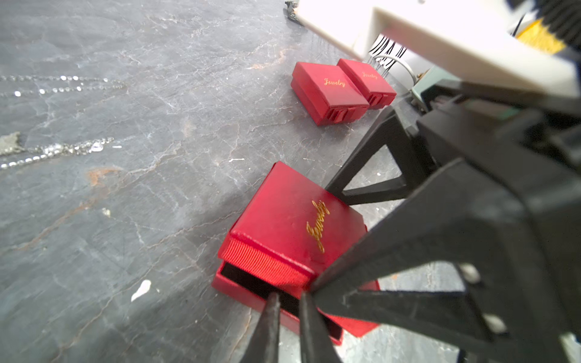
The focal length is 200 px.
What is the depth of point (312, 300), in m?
0.085
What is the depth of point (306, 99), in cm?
28.3
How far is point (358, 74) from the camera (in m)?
0.336
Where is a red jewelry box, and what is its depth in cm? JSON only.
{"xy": [295, 228], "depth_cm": 11.4}
